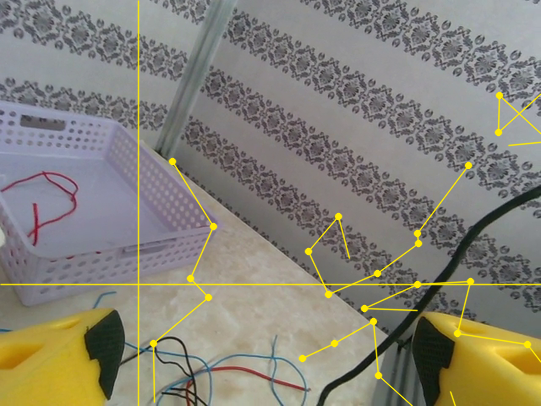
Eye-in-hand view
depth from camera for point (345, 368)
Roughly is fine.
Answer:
48 centimeters
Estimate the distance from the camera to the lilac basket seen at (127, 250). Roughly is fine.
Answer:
37 centimeters
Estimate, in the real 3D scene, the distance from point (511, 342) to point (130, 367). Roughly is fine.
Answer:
35 centimeters
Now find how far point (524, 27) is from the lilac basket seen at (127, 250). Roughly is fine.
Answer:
67 centimeters
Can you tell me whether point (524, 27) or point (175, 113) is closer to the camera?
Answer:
point (524, 27)
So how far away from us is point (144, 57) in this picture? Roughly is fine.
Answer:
69 centimeters
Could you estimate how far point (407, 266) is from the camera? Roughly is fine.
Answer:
65 centimeters
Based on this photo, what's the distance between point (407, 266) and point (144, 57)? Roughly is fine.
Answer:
68 centimeters
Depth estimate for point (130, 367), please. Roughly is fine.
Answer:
33 centimeters
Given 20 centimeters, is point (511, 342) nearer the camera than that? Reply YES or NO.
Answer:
YES
